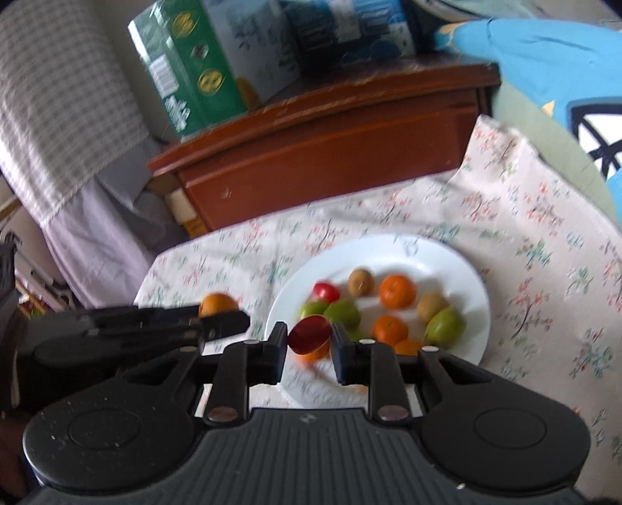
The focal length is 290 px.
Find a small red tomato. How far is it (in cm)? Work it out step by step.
Pixel: (325, 291)
Edges: (313, 286), (339, 297)
Size in the image = √((339 - 313)² + (297 - 286)²) = 28 px
Physical size ≈ 2.8 cm
Depth = focal length × physical size / size in the image = 290 × 2.8 / 28 = 29.0 cm
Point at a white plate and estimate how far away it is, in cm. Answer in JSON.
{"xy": [437, 269], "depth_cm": 25.8}
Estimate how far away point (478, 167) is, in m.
0.30
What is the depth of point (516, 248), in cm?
24.2
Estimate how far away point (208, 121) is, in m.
0.32
